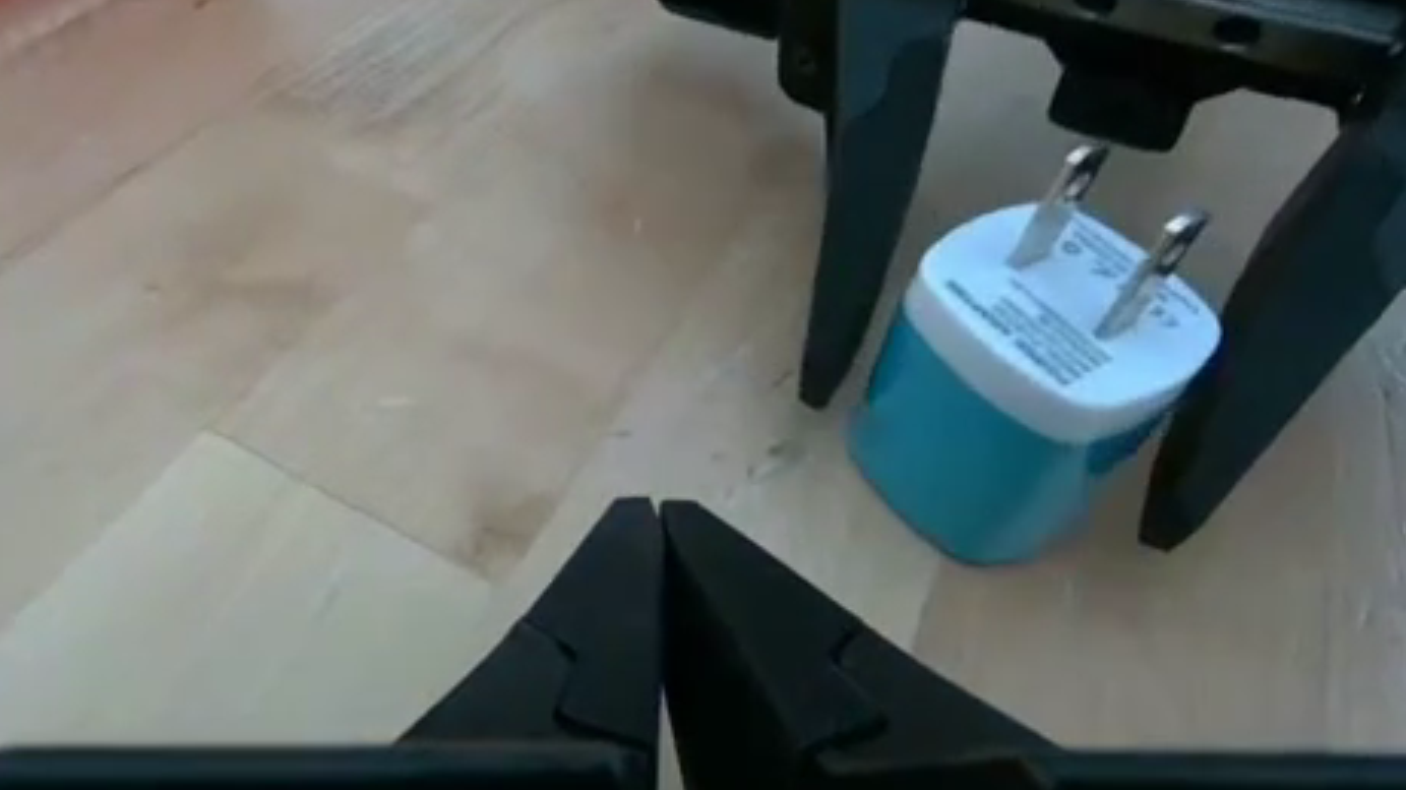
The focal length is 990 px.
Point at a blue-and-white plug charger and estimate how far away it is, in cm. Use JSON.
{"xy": [1050, 340], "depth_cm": 10.7}
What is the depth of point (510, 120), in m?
0.186
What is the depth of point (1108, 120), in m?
0.166
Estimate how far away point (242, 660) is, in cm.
11.2
